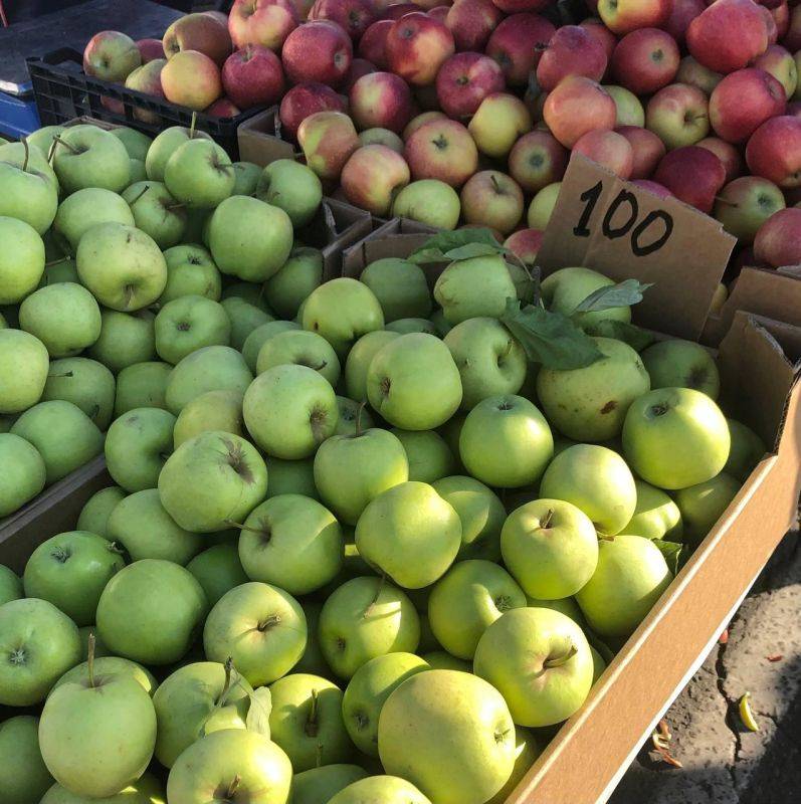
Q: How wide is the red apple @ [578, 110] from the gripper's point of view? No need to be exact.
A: 7 cm
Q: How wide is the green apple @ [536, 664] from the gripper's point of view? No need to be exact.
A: 7 cm
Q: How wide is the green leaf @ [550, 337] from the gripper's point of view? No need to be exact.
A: 4 cm
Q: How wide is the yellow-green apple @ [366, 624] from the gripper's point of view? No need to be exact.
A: 7 cm
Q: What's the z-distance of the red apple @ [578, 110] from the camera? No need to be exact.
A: 119 cm
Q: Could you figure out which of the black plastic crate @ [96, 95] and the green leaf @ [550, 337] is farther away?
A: the black plastic crate
